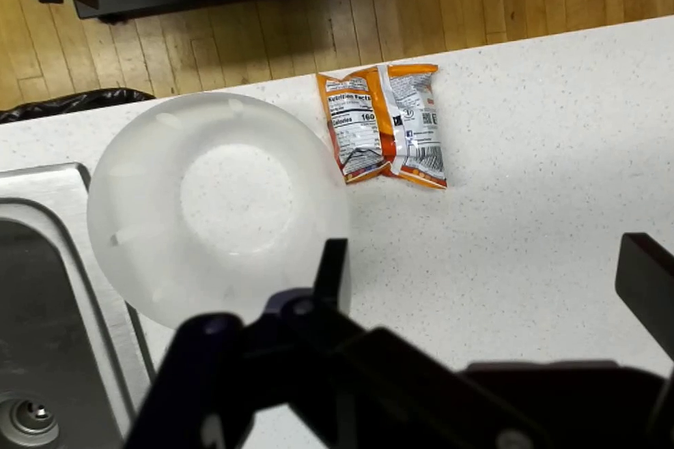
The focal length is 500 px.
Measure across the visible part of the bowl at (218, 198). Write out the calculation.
Physical span: about 19.7 cm
Edges: (87, 216), (346, 200)
Span in pixels = sqrt((346 - 87)^2 + (216 - 200)^2) = 259 px
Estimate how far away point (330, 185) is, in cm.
44.1
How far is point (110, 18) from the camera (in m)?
1.104
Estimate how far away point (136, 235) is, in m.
0.445
